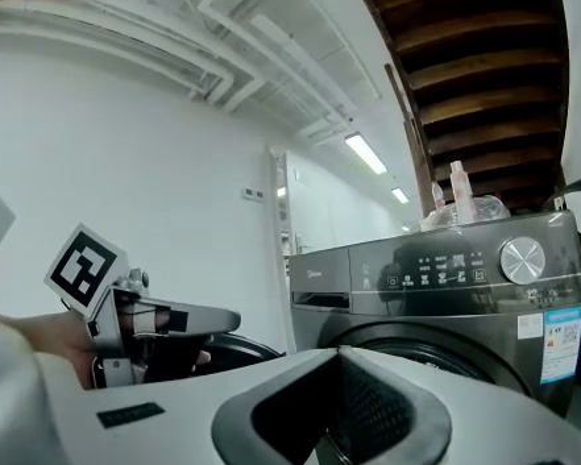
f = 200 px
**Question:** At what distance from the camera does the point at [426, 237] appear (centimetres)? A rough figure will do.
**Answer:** 26 cm or so.

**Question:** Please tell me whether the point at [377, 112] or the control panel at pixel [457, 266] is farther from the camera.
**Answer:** The point at [377, 112], I'd say.

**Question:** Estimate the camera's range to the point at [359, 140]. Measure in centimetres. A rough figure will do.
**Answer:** That's 216 cm.

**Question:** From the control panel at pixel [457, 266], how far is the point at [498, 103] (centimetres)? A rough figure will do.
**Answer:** I'd say 158 cm.

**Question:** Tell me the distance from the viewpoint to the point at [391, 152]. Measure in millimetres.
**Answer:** Maybe 2709 mm.

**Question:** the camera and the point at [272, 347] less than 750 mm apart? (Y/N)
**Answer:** N.

